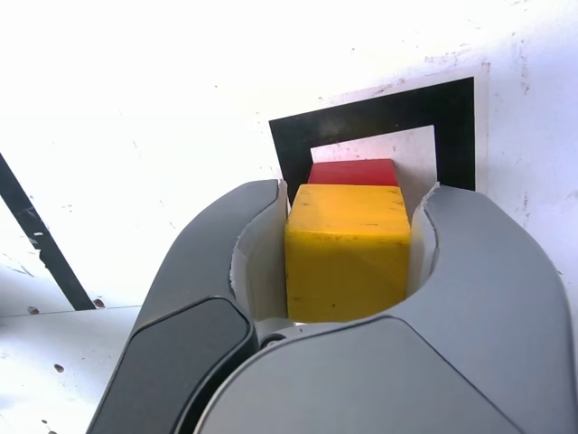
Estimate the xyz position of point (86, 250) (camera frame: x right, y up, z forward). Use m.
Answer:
(-0.139, -0.023, 0.243)

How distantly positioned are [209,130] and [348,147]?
0.074m

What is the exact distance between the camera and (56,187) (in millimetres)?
222

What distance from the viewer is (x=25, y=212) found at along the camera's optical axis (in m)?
0.235

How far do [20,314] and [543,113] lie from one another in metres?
0.381

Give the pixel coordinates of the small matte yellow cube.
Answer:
(349,250)

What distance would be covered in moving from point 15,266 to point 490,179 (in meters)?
0.322

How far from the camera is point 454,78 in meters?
0.159

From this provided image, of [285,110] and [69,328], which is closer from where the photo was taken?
[285,110]

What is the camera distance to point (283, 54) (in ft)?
0.546

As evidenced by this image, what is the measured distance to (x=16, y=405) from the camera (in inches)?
13.93

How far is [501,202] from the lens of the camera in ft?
0.596

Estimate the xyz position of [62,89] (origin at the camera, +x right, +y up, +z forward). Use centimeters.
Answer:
(-12.3, 7.0, 19.2)

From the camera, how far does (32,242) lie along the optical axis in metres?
0.248

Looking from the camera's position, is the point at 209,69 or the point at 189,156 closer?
the point at 209,69

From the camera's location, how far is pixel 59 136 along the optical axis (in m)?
0.205

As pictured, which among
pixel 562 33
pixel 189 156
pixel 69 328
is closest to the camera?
pixel 562 33

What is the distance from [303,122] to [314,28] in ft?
0.140
